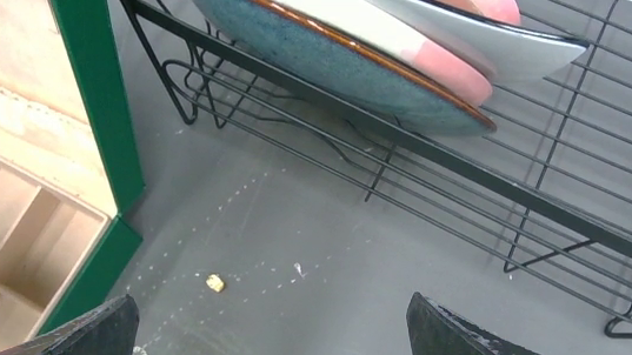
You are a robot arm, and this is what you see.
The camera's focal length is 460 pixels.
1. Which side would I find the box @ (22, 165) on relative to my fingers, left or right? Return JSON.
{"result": "left"}
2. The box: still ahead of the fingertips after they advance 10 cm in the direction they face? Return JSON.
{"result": true}
